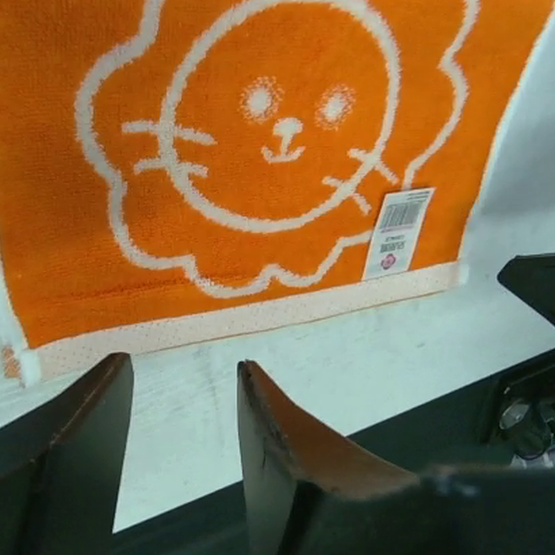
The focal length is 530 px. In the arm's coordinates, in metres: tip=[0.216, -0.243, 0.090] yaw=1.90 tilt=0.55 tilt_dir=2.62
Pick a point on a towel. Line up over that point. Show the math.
Towel: at (210, 159)
Spot straight below the gripper: (110, 264)
Offset right in the image ~ 0.041 m
Offset up in the image ~ 0.037 m
Image right, in the arm's axes = (cos(yaw), sin(yaw)) = (cos(1.90), sin(1.90)) = (-0.323, 0.946)
Image up, in the arm's axes = (-sin(yaw), cos(yaw)) = (-0.946, -0.323)
Move = offset right * image right + offset up * image up = 0.041 * (-0.323, 0.946) + 0.037 * (-0.946, -0.323) = (-0.048, 0.027) m
Goal = tip + move = (0.216, -0.243) + (-0.048, 0.027) = (0.168, -0.216) m
Length of the move = sqrt((-0.048)**2 + 0.027**2) = 0.055 m
Lined up before moving (within 0.02 m)? 0.055 >= 0.02, so no
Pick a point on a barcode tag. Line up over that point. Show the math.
Barcode tag: at (402, 213)
Spot straight below the gripper: (110, 264)
Offset right in the image ~ 0.148 m
Offset up in the image ~ -0.002 m
Image right, in the arm's axes = (cos(yaw), sin(yaw)) = (cos(1.90), sin(1.90)) = (-0.323, 0.946)
Image up, in the arm's axes = (-sin(yaw), cos(yaw)) = (-0.946, -0.323)
Move = offset right * image right + offset up * image up = 0.148 * (-0.323, 0.946) + (-0.002) * (-0.946, -0.323) = (-0.046, 0.141) m
Goal = tip + move = (0.216, -0.243) + (-0.046, 0.141) = (0.170, -0.102) m
Length of the move = sqrt((-0.046)**2 + 0.141**2) = 0.148 m
Lined up before moving (within 0.02 m)? 0.148 >= 0.02, so no
